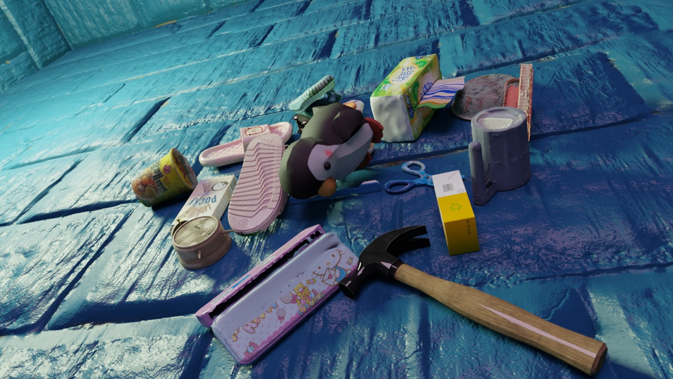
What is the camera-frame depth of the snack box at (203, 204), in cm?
93.0
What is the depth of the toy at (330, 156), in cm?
82.0
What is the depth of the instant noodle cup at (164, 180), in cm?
99.8
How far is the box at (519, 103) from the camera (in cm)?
84.4
